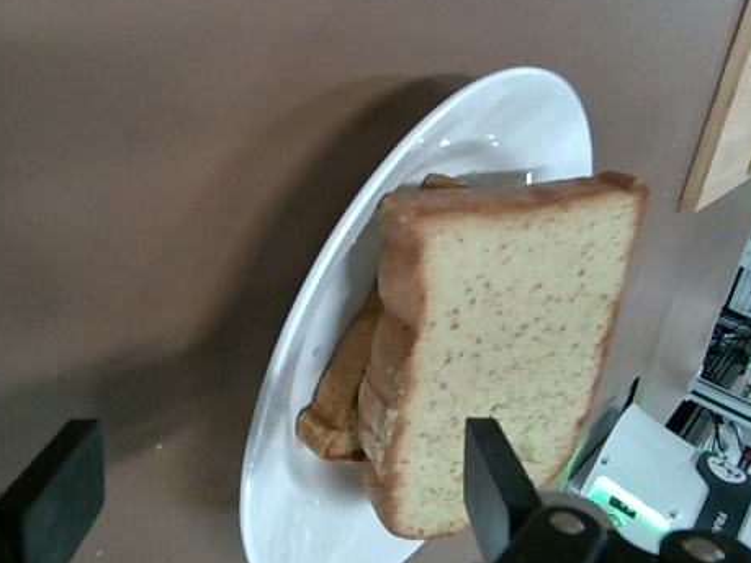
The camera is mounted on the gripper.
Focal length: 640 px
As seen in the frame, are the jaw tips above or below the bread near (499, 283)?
Below.
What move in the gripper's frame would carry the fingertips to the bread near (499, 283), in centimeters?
6.7 to the right; 3.0 up; 4.2 forward
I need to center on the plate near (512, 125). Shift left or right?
right
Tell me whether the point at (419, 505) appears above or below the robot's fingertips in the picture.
Below.
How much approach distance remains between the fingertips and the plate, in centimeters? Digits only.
8.7
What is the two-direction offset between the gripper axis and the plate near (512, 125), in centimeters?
8.3 to the right; 8.1 up
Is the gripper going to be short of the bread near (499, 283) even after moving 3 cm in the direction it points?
Yes.
